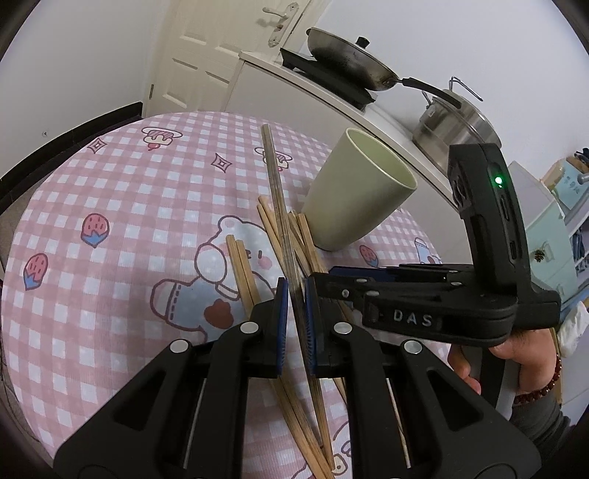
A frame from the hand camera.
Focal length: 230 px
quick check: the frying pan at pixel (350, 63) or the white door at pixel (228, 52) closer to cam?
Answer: frying pan
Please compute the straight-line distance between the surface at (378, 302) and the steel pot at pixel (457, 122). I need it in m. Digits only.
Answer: 0.658
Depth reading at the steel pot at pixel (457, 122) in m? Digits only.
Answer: 0.478
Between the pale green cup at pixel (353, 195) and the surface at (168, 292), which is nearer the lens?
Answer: surface at (168, 292)
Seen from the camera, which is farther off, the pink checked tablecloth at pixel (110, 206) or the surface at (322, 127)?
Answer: surface at (322, 127)
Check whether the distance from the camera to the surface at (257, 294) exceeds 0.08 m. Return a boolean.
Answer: True
